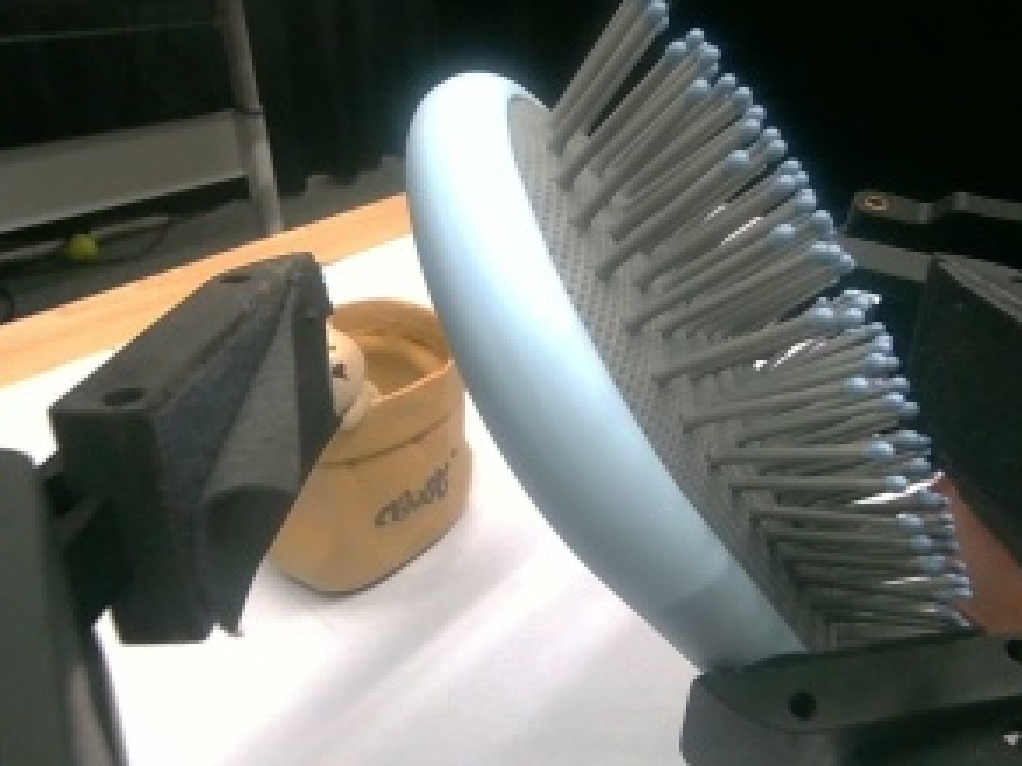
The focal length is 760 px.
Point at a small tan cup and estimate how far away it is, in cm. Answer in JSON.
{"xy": [386, 491], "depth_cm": 25.4}
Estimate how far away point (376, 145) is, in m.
2.362
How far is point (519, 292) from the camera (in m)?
0.065
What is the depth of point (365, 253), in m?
0.496
